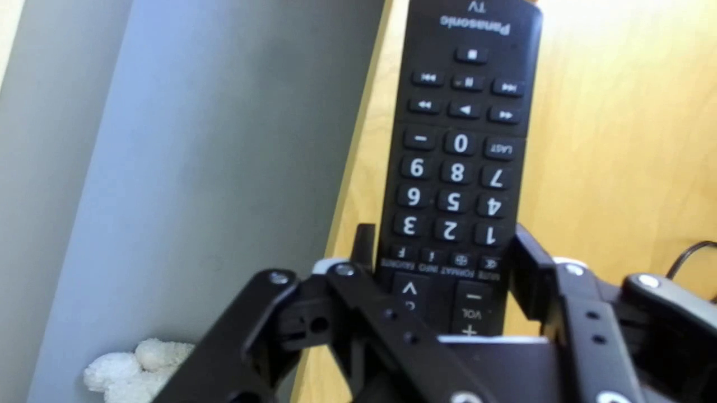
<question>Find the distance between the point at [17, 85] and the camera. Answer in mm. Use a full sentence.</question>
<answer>The camera sees the point at [17, 85] at a depth of 269 mm.</answer>
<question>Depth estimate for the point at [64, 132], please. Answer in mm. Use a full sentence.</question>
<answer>The camera sees the point at [64, 132] at a depth of 356 mm.</answer>
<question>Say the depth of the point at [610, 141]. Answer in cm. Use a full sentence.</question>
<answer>Relative to the camera, the point at [610, 141] sits at a depth of 32.2 cm.</answer>
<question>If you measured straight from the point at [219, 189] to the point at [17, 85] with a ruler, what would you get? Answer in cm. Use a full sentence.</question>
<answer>Going straight from the point at [219, 189] to the point at [17, 85] covers 21.5 cm.</answer>
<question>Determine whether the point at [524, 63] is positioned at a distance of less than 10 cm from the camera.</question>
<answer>no</answer>
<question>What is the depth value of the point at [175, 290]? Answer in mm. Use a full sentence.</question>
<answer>Measured from the camera, the point at [175, 290] is 453 mm away.</answer>
